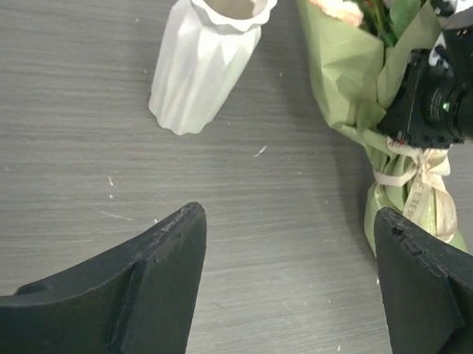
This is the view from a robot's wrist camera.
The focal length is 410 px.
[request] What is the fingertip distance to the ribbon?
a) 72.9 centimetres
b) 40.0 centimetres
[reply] b) 40.0 centimetres
